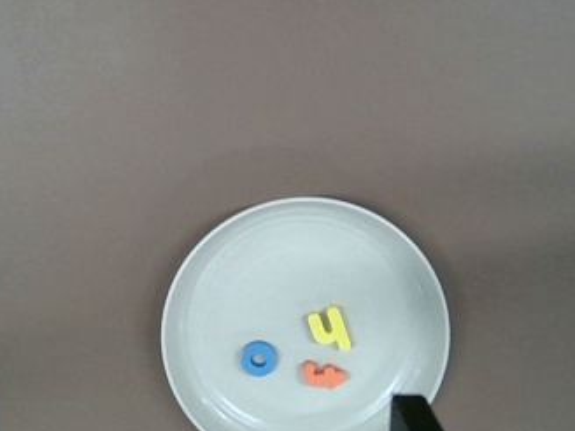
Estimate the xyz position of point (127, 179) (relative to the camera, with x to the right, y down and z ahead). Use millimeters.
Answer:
(-114, -26, 475)

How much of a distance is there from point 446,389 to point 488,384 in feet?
0.100

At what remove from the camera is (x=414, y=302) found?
489 mm

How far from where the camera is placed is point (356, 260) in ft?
1.601

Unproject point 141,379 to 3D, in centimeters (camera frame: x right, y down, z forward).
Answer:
(-10.8, 12.0, 50.3)

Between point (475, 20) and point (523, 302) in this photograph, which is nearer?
point (475, 20)

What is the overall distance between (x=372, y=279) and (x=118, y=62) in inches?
9.25

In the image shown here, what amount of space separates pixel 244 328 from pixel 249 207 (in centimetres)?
8.8

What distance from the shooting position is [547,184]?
487 mm

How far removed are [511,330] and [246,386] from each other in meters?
0.195

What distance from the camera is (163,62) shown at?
0.460 metres

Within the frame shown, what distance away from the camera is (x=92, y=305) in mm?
492

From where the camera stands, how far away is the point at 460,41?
1.528 ft

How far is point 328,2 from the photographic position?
1.500 feet

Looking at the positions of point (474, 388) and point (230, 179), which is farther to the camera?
point (474, 388)

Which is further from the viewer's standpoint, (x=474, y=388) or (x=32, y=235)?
(x=474, y=388)

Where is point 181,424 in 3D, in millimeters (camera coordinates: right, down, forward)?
(-79, 155, 511)

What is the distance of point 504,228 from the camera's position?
0.492 m

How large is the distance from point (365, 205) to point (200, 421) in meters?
0.191

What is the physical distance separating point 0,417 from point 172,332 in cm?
15.4

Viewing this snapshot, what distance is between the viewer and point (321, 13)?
1.503 feet
